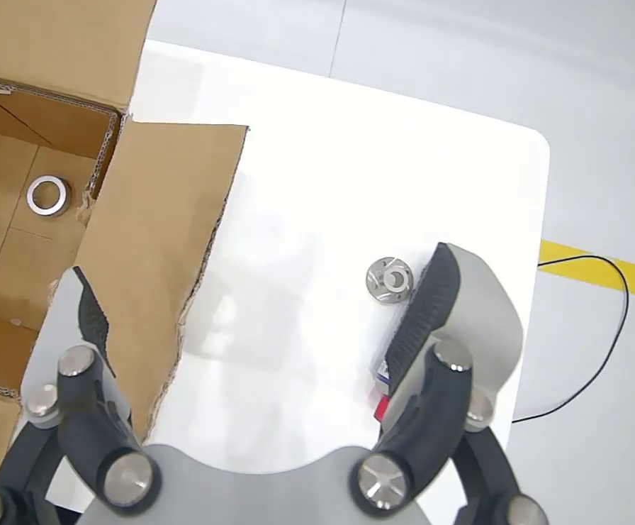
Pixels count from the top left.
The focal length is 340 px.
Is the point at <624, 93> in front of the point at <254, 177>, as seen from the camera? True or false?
false
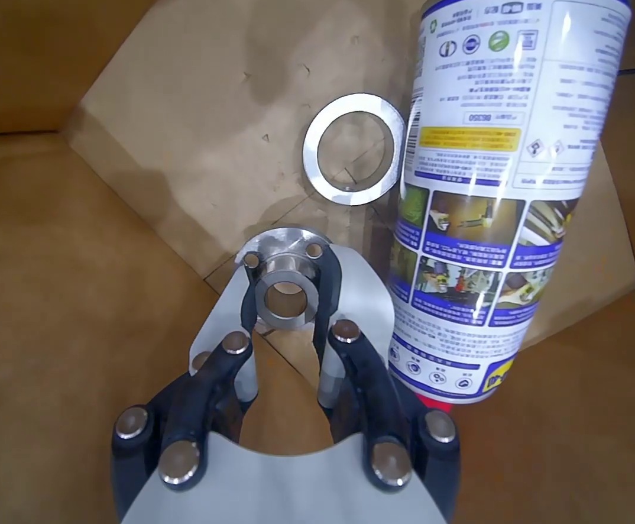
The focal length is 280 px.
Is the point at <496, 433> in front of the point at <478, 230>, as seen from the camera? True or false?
false
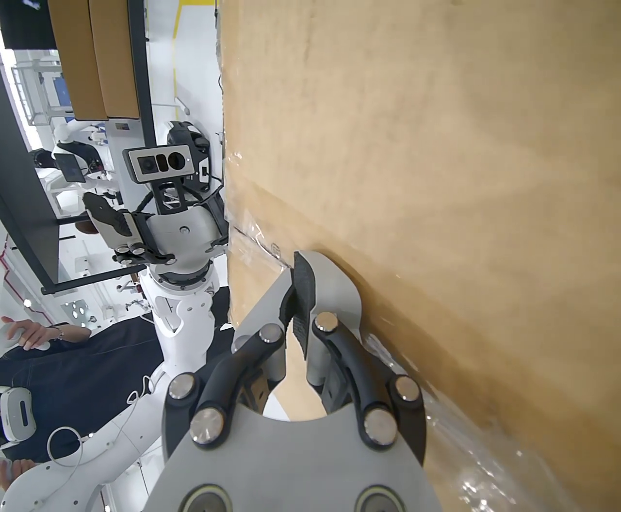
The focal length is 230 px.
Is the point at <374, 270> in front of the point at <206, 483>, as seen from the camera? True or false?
false
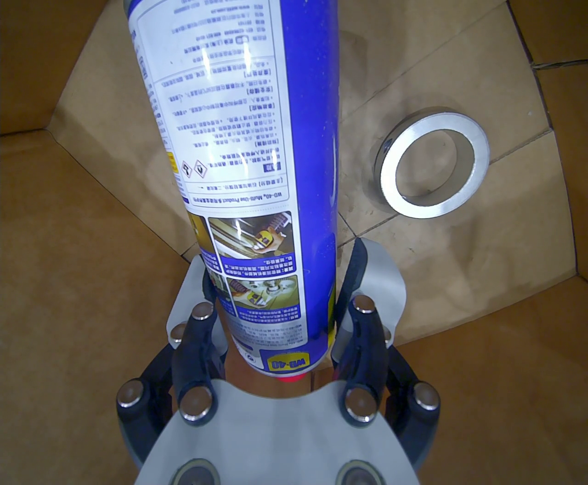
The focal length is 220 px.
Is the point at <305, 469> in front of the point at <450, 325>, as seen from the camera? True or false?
true
